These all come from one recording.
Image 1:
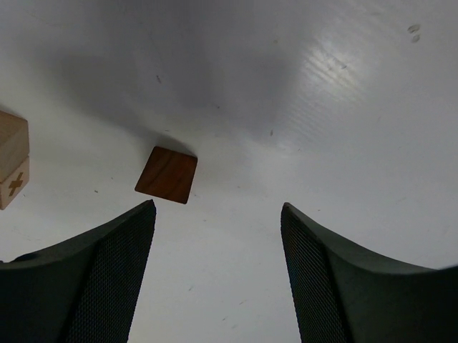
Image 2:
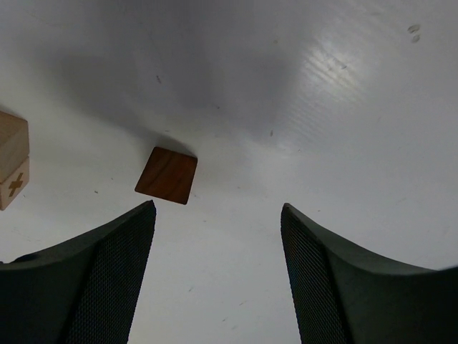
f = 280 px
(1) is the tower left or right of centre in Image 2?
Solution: left
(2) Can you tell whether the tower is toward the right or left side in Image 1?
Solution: left
